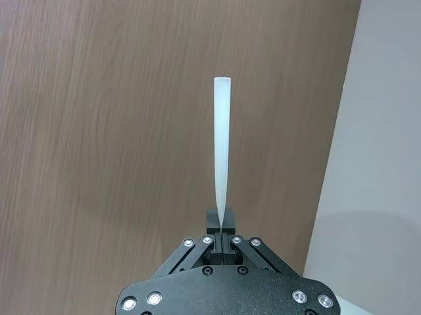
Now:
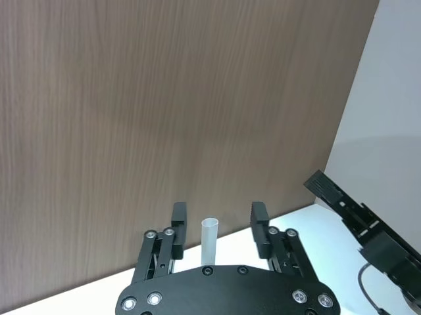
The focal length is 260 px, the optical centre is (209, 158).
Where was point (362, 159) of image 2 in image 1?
[343, 234]
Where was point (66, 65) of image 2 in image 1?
[66, 180]
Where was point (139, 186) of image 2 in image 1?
[125, 279]
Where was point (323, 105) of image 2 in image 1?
[301, 184]
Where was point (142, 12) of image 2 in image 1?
[134, 130]
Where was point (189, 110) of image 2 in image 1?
[175, 204]
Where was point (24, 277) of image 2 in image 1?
out of view
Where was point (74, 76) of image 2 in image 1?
[71, 188]
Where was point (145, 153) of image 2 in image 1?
[132, 248]
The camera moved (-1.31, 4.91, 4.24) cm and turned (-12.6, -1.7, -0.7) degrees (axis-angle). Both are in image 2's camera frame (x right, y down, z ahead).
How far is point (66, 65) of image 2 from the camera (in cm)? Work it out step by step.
Match in image 1: (66, 180)
Lens distortion: small
Without the rotation = (66, 180) rotated by (12.6, 1.7, 0.7) degrees = (75, 121)
Parallax in y = 121 - 65 = 56 px
Pixels from centre = 121 - 158 = -37 px
Depth = (focal length * move down - pixels from centre * move ahead) / parallax = (260 * 4.91 - (-37) * 4.24) / 56 = (1276.6 - (-156.88)) / 56 = 1433.48 / 56 = 25.6 cm
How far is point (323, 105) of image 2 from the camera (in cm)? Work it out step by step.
Match in image 1: (301, 184)
Lens distortion: small
Without the rotation = (301, 184) rotated by (12.6, 1.7, 0.7) degrees = (310, 128)
Parallax in y = 128 - 105 = 23 px
Pixels from centre = 128 - 158 = -30 px
Depth = (focal length * move down - pixels from centre * move ahead) / parallax = (260 * 4.91 - (-30) * 4.24) / 23 = (1276.6 - (-127.2)) / 23 = 1403.8 / 23 = 61.0 cm
